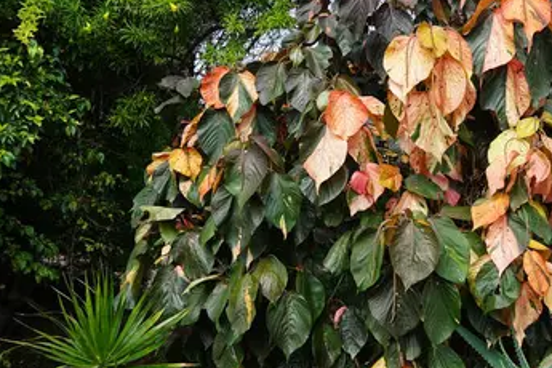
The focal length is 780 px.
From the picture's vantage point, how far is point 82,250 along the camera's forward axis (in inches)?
220

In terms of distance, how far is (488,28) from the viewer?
6.55 feet

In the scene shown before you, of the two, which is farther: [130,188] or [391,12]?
[130,188]

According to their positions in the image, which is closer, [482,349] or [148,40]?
[482,349]

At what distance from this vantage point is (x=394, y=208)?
2.02 m

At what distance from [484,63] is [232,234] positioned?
2.72 feet

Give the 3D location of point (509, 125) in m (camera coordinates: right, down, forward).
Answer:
(0.62, -0.16, 2.03)

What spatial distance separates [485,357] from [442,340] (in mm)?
225

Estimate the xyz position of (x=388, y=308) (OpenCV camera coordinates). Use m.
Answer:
(0.28, 0.32, 1.96)

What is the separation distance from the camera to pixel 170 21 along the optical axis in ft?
17.4

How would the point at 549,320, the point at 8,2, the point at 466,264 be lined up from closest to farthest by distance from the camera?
the point at 466,264 < the point at 549,320 < the point at 8,2

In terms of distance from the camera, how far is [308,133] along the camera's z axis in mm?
2056

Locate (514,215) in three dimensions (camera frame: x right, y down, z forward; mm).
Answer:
(629, 82, 2009)

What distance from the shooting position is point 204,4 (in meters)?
5.59

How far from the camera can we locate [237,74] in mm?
2347

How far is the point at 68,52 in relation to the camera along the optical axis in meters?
5.25

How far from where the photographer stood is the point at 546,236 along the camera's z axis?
79.6 inches

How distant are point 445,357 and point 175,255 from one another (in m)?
0.86

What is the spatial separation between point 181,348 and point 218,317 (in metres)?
0.48

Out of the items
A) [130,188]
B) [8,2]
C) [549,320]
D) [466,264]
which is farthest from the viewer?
[130,188]

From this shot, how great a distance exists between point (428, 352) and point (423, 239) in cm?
38

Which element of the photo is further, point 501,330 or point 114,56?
point 114,56

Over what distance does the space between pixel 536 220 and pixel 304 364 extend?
2.61 feet
